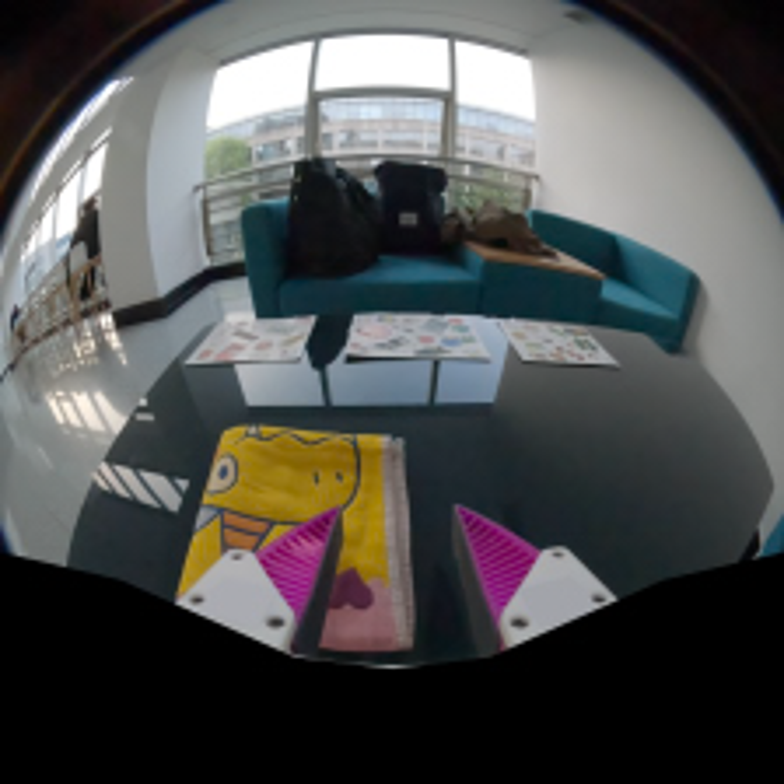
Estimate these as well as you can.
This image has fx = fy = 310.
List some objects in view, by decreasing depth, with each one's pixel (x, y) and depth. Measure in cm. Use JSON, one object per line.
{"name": "teal sofa", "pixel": [642, 288], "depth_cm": 105.7}
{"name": "black backpack", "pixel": [411, 194], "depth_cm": 105.1}
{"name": "brown bag", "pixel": [495, 225], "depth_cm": 82.8}
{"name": "wooden side table", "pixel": [516, 285], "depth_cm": 81.8}
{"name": "black backpack", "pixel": [330, 218], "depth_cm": 74.0}
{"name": "white sticker sheet", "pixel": [533, 341], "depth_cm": 48.0}
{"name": "white sticker sheet", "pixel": [428, 337], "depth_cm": 47.6}
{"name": "white sticker sheet", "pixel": [243, 341], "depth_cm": 47.1}
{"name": "yellow folded towel", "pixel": [264, 481], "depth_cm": 21.6}

